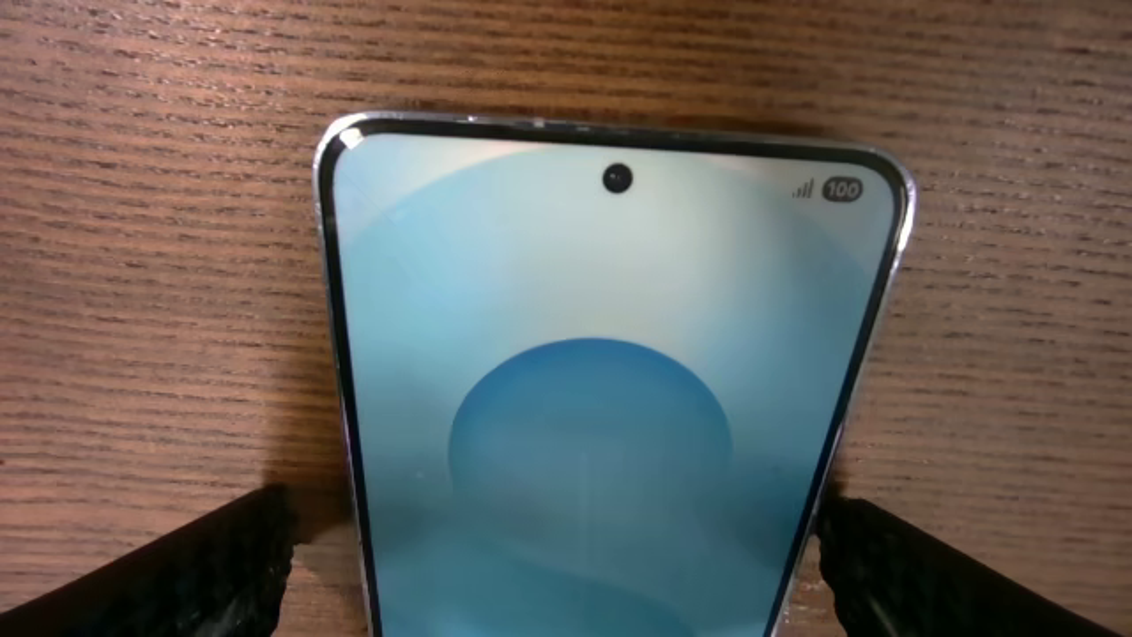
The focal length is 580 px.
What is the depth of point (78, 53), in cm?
6.8
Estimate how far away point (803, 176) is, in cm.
7.1
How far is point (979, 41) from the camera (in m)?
0.070
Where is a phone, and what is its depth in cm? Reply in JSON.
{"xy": [607, 285], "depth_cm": 7.5}
